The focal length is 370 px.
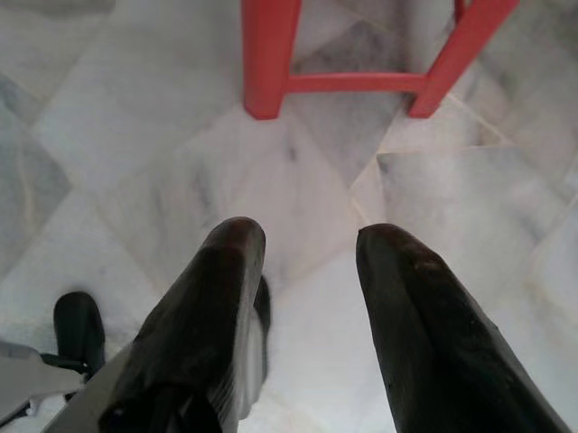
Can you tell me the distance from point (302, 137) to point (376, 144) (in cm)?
13.1

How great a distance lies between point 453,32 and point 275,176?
1.117 feet

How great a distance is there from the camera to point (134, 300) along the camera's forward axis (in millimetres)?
628

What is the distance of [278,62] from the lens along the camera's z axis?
1.505 feet

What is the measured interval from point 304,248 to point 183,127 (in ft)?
0.991

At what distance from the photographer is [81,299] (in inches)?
23.88

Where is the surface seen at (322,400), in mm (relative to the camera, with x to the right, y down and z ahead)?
(60, 321, 625)

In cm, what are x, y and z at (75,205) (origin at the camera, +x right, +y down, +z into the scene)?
(-37.3, -1.5, 63.4)

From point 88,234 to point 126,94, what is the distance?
0.258 metres

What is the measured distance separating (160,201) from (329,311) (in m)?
0.352

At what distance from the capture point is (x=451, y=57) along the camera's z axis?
469 millimetres

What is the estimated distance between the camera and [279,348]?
628 millimetres

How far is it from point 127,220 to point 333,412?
0.488 metres

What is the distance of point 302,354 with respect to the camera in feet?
2.058

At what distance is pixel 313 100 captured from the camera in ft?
2.120

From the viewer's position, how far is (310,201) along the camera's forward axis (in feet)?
2.098

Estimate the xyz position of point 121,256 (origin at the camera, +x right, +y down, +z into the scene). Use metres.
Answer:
(-0.290, 0.074, 0.631)

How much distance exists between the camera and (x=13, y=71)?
0.647m
